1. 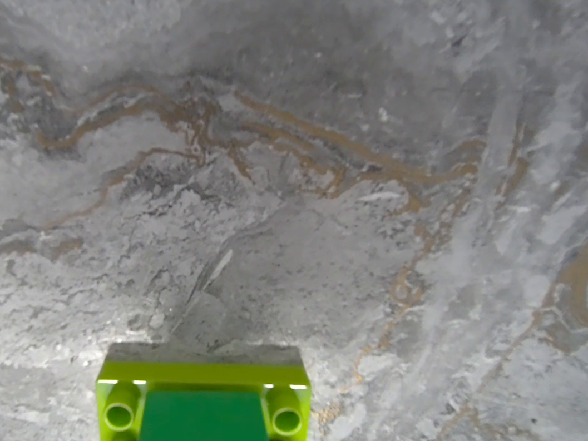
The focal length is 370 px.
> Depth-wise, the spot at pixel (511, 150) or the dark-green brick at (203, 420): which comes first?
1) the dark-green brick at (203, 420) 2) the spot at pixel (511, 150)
1)
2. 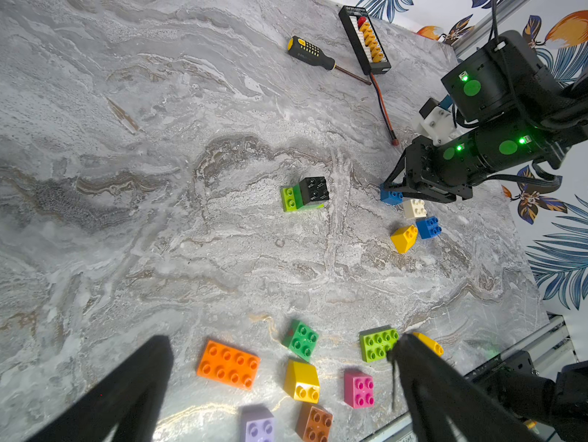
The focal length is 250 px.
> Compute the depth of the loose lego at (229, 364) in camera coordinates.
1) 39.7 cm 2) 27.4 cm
2)
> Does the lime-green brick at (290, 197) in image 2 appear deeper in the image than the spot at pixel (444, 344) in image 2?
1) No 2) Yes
1)
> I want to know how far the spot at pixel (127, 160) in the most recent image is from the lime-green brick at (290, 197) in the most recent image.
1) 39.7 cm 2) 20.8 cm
2)
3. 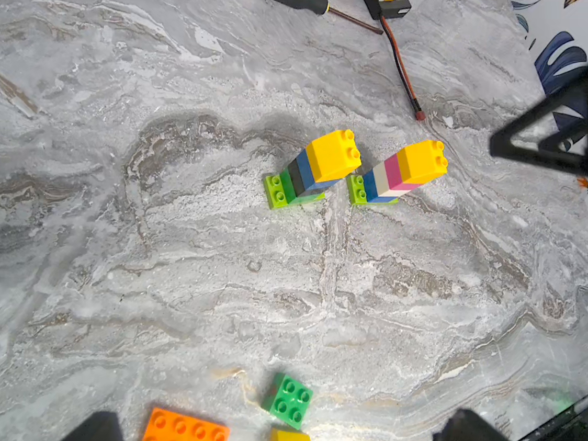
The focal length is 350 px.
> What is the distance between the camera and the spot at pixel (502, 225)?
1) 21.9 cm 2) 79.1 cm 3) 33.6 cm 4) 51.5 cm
4)
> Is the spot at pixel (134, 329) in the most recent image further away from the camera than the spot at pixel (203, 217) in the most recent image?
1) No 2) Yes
1)
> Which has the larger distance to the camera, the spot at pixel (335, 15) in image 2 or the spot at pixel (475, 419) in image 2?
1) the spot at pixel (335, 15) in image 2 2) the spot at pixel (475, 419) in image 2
1)
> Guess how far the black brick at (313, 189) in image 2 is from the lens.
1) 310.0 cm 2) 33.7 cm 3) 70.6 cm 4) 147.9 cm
2)
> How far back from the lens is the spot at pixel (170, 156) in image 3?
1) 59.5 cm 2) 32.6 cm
2)
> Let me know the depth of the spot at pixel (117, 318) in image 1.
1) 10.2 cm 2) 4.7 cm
1)
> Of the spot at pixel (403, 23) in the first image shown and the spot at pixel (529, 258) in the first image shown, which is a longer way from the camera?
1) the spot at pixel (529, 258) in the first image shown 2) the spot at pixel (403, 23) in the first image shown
1)
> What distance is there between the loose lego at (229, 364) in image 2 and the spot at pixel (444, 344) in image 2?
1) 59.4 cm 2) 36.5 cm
2)
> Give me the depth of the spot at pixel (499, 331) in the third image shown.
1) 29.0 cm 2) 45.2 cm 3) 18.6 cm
2)
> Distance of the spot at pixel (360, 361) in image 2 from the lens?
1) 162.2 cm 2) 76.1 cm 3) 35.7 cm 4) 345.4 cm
3)
